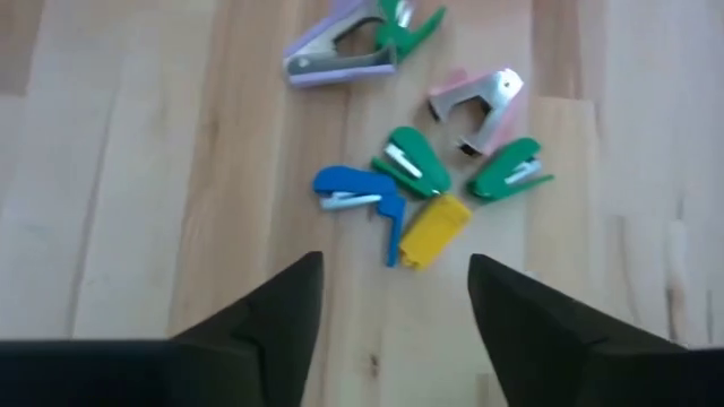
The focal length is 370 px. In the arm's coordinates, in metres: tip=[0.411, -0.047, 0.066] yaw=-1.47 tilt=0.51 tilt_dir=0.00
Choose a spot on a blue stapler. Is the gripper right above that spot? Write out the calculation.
Blue stapler: pixel (351, 187)
Spot straight below the gripper: (374, 264)
Gap right in the image ≈ -0.012 m
Gap up in the image ≈ 0.036 m
Image right, in the arm's axes = (cos(yaw), sin(yaw)) = (cos(-1.47), sin(-1.47)) = (0.101, -0.995)
Image up, in the arm's axes = (-sin(yaw), cos(yaw)) = (0.995, 0.101)
Move = gap right × image right + gap up × image up = -0.012 × (0.101, -0.995) + 0.036 × (0.995, 0.101) = (0.035, 0.016) m
Goal = tip + move = (0.411, -0.047) + (0.035, 0.016) = (0.446, -0.031) m
Distance to move = √(0.035² + 0.016²) = 0.038 m
Lined up (within 0.02 m)? 0.038 ≥ 0.02, so no
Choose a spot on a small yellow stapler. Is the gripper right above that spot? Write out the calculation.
Small yellow stapler: pixel (444, 219)
Spot straight below the gripper: (374, 264)
Gap right in the image ≈ 0.029 m
Gap up in the image ≈ 0.021 m
Image right, in the arm's axes = (cos(yaw), sin(yaw)) = (cos(-1.47), sin(-1.47)) = (0.101, -0.995)
Image up, in the arm's axes = (-sin(yaw), cos(yaw)) = (0.995, 0.101)
Move = gap right × image right + gap up × image up = 0.029 × (0.101, -0.995) + 0.021 × (0.995, 0.101) = (0.024, -0.027) m
Goal = tip + move = (0.411, -0.047) + (0.024, -0.027) = (0.435, -0.074) m
Distance to move = √(0.024² + (-0.027)²) = 0.036 m
Lined up (within 0.02 m)? 0.036 ≥ 0.02, so no
